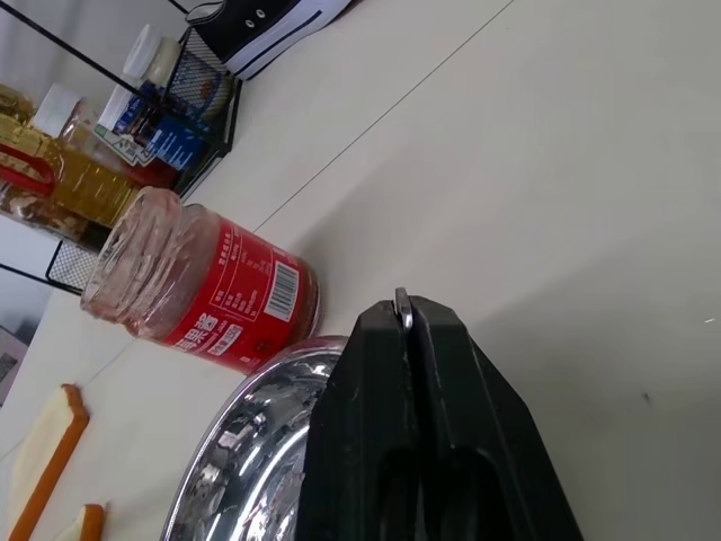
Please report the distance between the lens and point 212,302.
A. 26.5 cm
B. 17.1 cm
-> B
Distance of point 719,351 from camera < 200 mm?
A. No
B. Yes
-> B
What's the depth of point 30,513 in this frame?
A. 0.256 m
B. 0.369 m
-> B
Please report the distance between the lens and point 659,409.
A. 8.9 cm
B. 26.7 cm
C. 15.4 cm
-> A
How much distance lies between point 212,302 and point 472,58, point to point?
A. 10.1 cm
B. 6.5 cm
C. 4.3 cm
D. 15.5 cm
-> D
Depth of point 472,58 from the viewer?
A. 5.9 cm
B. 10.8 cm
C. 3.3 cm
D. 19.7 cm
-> D
